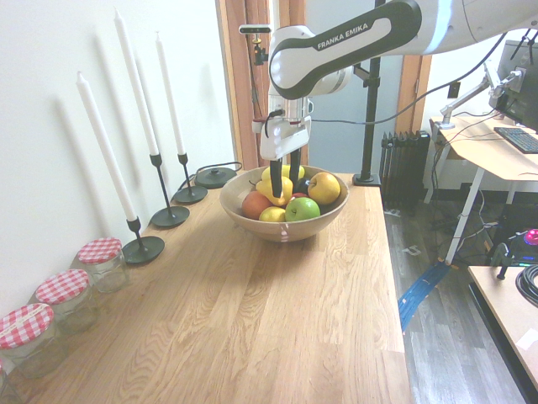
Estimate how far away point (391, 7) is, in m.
0.457
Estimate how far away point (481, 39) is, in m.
0.474
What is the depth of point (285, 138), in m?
0.707
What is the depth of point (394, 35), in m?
0.463
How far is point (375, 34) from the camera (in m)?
0.475
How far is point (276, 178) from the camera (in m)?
0.743
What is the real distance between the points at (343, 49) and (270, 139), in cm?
22.5
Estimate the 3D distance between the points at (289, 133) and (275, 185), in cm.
12.0
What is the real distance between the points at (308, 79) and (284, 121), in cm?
15.2
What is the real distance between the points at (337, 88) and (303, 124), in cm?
16.0
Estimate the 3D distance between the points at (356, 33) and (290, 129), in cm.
26.9
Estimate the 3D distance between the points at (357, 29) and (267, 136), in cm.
25.7
